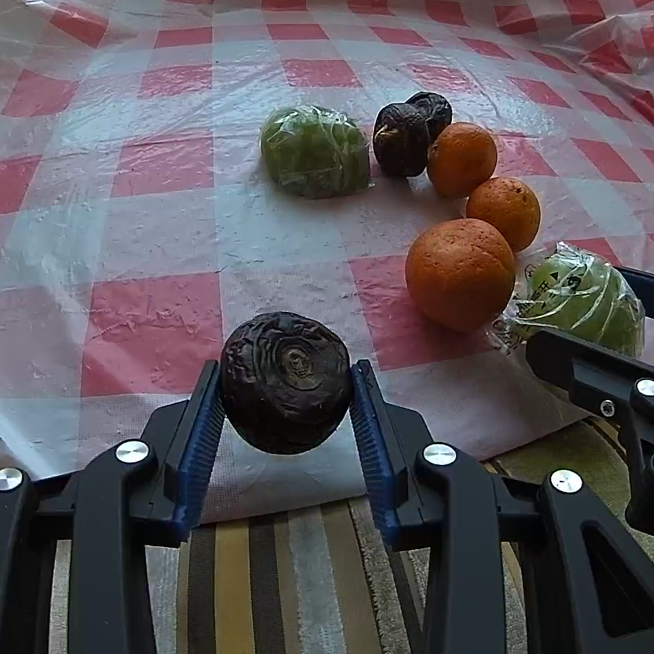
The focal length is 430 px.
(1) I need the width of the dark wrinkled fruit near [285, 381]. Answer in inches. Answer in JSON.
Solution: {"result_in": 1.4}
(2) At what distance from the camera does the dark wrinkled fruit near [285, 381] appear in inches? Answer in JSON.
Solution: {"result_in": 4.1}
